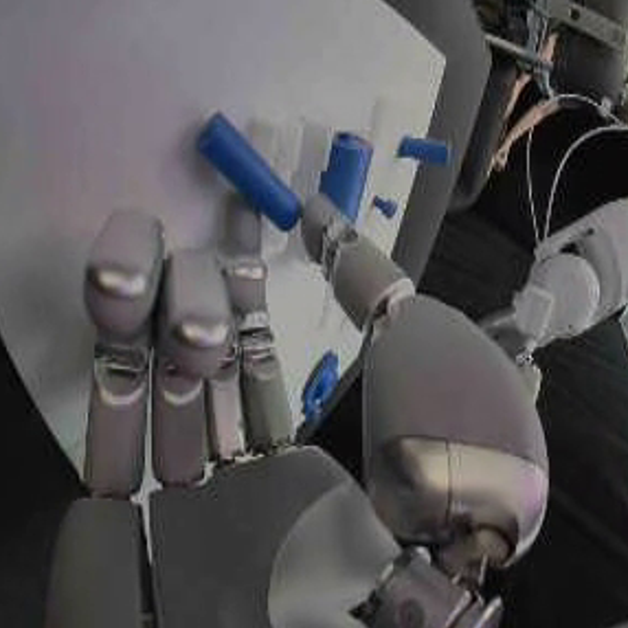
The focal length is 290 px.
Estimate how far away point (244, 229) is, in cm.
14.5
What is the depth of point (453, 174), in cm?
57.6
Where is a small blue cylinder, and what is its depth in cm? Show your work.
Position in the image: (218, 139)
Edges: (205, 126), (296, 221)
Apparent size = √((296 − 205)² + (221 − 126)²) = 132 px
True size ≈ 5.0 cm
Distance = focal length × true size / apparent size = 290 × 5.0 / 132 = 11.0 cm
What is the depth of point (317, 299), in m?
0.251
